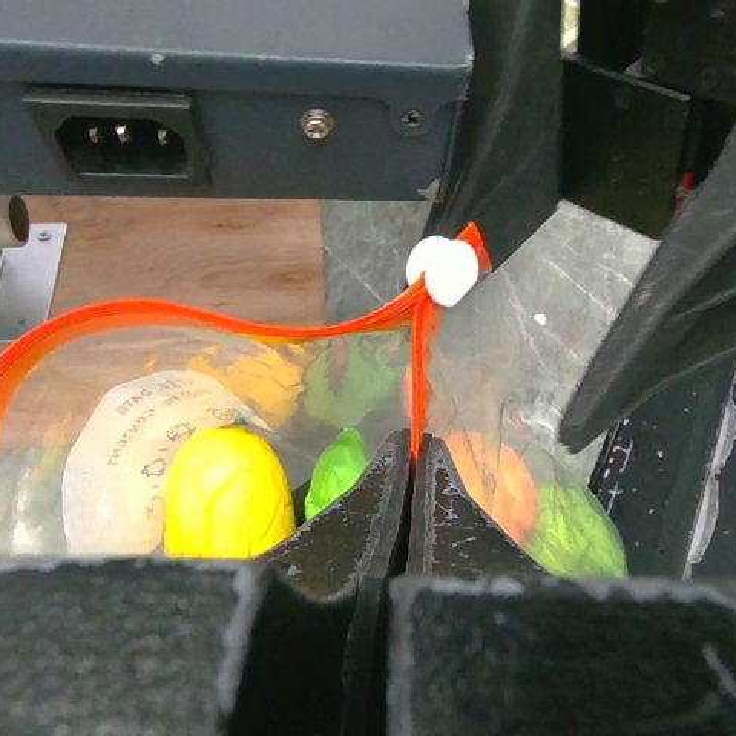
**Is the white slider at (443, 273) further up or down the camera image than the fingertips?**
up

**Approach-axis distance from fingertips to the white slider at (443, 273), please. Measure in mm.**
about 48 mm

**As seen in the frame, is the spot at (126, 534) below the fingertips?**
yes

